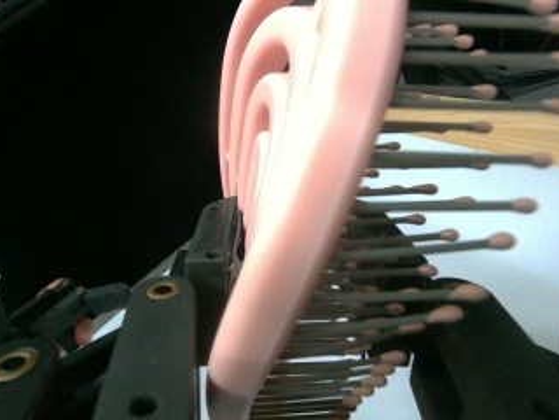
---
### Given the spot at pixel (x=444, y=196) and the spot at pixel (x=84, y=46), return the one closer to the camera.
The spot at pixel (x=444, y=196).

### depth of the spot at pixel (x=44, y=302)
~295mm.

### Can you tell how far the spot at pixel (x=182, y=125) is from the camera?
~997mm.

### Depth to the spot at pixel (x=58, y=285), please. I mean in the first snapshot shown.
~306mm.

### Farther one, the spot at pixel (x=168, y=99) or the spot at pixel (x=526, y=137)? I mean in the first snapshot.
The spot at pixel (x=168, y=99).

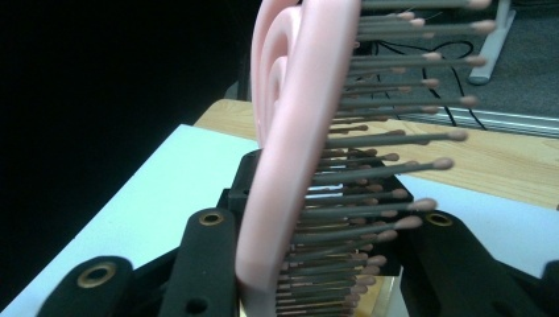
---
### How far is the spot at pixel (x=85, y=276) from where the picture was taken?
~56mm.

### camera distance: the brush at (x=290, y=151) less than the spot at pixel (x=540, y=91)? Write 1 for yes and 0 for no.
1

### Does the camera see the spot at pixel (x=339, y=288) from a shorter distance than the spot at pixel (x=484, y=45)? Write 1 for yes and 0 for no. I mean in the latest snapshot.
1

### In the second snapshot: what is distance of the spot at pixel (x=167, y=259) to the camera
~68mm.

